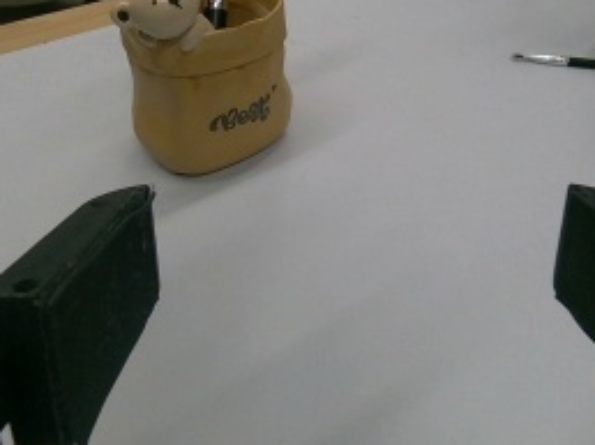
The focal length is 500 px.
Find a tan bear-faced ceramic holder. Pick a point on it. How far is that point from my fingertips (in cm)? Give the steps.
Where the fingertips would meet: pixel (347, 215), depth ≈ 11.4 cm
Tan bear-faced ceramic holder: pixel (211, 107), depth ≈ 23.4 cm
Ahead = object depth − fingertip depth = 23.4 − 11.4 = 12.0 cm
Right of the fingertips ≈ -5.4 cm
Down from the fingertips ≈ -4.3 cm
Distance = √(ahead² + right² + down²) = √(12.0² + (-5.4)² + (-4.3)²) = 13.8 cm
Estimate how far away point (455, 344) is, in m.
0.19
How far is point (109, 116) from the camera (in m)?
0.30
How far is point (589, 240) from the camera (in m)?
0.09
